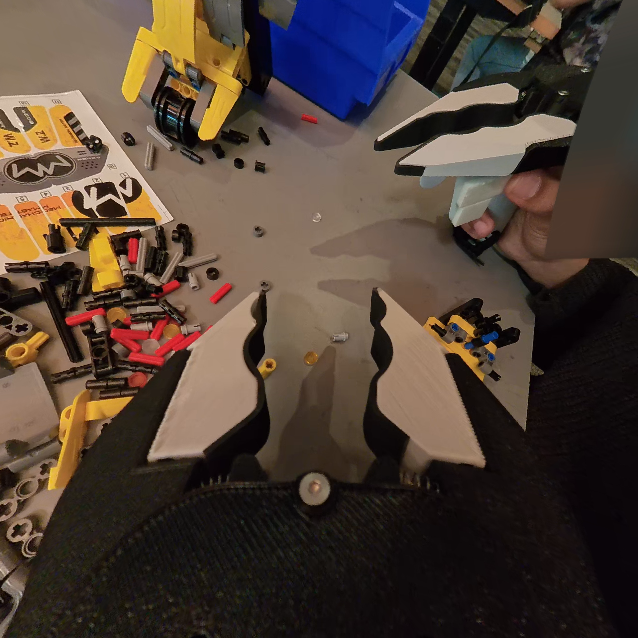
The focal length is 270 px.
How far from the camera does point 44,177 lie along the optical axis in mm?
162

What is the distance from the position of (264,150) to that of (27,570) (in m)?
0.279

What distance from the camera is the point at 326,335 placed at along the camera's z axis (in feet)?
0.592

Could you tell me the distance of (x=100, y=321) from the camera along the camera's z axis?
13.6cm

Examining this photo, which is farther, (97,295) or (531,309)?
(531,309)

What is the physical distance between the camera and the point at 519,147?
0.465 ft

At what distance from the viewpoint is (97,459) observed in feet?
0.198

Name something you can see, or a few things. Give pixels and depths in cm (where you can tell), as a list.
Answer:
- small grey pin (340, 336): 17.7 cm
- yellow connector (267, 366)
- sticker sheet (69, 165): 17.0 cm
- orange round stud (310, 358): 16.9 cm
- blue bin (338, 52): 23.7 cm
- small yellow-black sub-assembly (473, 338): 18.6 cm

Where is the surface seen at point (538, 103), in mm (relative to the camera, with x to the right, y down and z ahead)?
(140, -138, 171)

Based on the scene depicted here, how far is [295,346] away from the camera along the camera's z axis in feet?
0.559

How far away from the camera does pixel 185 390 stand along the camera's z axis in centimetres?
7.7

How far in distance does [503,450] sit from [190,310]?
0.157 m

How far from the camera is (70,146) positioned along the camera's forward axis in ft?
0.577

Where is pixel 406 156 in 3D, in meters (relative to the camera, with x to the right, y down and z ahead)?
(0.048, -0.090, 0.148)

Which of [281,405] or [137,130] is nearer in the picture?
[281,405]

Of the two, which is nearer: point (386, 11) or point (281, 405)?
point (281, 405)

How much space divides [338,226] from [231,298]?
0.364 feet

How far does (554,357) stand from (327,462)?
0.252 meters
